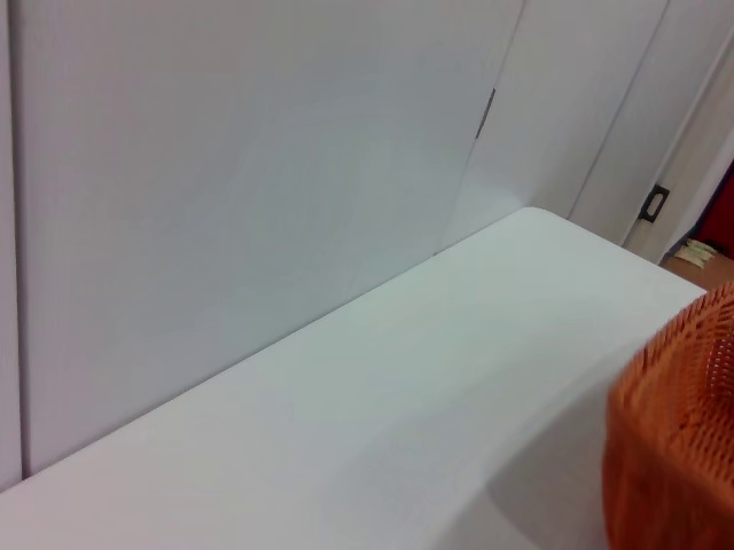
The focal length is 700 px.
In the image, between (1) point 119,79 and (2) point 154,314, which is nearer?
(1) point 119,79

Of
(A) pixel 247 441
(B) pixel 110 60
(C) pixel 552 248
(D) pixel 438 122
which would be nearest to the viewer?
(B) pixel 110 60

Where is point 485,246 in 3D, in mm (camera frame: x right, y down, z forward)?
(126, -31, 699)

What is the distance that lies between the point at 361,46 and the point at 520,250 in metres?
0.373

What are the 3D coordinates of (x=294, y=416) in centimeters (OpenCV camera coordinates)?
(-4.1, 8.7, 44.0)

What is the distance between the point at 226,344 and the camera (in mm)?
445

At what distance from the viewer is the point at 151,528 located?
1.157ft

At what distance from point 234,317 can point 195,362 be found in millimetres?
36

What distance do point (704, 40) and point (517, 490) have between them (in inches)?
36.31

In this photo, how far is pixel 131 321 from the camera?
35.8cm

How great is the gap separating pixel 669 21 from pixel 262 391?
72.3 cm

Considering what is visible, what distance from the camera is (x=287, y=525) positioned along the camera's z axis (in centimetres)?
37.3

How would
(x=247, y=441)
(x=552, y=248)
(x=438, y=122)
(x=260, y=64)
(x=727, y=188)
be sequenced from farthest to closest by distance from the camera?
(x=727, y=188) → (x=552, y=248) → (x=438, y=122) → (x=247, y=441) → (x=260, y=64)

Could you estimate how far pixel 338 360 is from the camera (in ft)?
1.631

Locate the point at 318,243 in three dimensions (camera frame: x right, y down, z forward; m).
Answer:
(-0.027, -0.023, 0.467)

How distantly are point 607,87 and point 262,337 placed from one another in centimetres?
54.3

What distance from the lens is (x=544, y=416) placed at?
50.0cm

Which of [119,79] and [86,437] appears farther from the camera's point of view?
[86,437]

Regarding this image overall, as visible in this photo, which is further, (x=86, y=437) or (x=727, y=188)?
(x=727, y=188)

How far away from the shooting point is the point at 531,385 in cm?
52.6

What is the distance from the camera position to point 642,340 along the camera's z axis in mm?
618

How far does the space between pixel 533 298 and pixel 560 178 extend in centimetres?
27.4

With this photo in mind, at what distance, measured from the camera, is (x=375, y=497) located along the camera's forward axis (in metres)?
0.402
